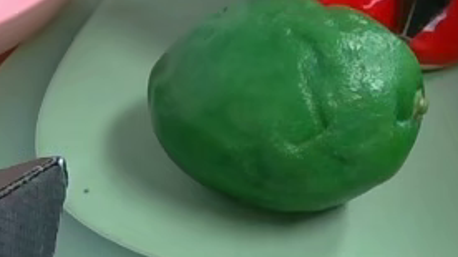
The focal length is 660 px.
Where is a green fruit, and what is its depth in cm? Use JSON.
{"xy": [287, 103], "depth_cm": 14.2}
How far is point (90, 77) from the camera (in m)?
0.223
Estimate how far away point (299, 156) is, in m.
0.143
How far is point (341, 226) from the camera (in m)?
0.170
